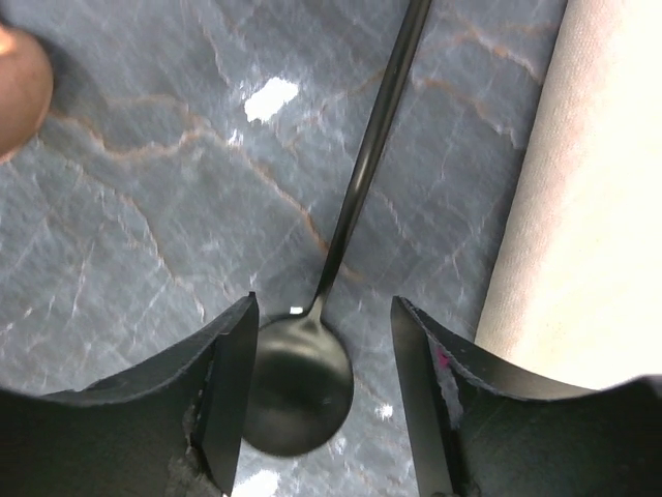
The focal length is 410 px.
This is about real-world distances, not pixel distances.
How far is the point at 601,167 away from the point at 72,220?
19.7 cm

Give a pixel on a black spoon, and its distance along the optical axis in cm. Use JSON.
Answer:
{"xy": [300, 385], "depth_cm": 15.6}

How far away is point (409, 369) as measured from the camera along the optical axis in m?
0.114

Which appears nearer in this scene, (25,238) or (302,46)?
(302,46)

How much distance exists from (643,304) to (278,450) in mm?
151

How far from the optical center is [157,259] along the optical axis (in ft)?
0.526

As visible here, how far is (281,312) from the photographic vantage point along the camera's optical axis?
165mm

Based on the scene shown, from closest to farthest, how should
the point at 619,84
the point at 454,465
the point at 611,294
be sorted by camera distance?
1. the point at 454,465
2. the point at 619,84
3. the point at 611,294

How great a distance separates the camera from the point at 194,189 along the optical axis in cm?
15.2

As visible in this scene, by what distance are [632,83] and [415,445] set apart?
0.134 m

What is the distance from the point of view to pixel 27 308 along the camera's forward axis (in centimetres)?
17.0

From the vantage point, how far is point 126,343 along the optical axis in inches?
6.78

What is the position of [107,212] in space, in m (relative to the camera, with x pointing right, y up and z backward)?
(-0.086, 0.014, -0.156)

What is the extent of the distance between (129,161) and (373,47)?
0.097 m

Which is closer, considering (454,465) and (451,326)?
(454,465)

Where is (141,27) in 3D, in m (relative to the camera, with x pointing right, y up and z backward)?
(-0.064, 0.076, -0.136)

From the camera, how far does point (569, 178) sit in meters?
0.140

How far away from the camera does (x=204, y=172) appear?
15.0 centimetres
